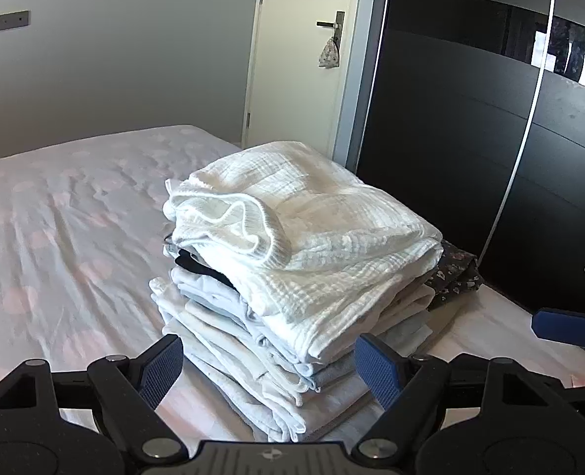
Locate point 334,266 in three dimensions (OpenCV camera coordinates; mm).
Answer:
(34, 23, 298)

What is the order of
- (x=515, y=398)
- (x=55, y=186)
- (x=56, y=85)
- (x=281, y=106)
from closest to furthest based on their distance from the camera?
1. (x=515, y=398)
2. (x=55, y=186)
3. (x=56, y=85)
4. (x=281, y=106)

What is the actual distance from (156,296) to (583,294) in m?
1.67

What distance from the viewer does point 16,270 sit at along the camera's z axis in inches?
20.47

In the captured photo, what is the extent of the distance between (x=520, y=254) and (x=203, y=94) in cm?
207.2

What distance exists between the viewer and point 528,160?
4.328 ft

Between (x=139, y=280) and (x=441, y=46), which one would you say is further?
(x=441, y=46)

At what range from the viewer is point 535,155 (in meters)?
1.29

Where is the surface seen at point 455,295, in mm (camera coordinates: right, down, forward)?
(319, 109, 664)

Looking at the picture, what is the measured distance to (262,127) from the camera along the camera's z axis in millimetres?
2475

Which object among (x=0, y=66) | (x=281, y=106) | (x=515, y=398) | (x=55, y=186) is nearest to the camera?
(x=515, y=398)

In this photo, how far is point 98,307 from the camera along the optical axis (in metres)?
0.49

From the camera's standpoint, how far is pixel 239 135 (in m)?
2.63

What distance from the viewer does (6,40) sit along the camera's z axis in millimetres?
1258

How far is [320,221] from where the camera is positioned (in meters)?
0.33

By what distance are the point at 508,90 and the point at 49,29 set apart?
7.352ft

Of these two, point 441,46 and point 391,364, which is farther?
point 441,46

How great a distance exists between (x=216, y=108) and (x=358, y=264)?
233.0 centimetres

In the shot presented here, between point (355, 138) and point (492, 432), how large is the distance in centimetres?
203.9

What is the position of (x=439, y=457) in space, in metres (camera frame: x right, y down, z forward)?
(0.027, 0.039, 0.054)

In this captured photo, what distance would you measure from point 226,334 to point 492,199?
4.989ft

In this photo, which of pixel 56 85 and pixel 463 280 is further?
pixel 56 85

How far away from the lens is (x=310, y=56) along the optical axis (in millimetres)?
1996
